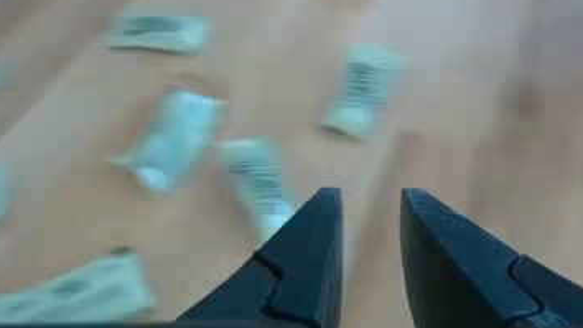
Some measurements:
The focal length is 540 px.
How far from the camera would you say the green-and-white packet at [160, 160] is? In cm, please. Approximately 24.5 centimeters
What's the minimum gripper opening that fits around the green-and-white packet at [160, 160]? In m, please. Approximately 0.029 meters
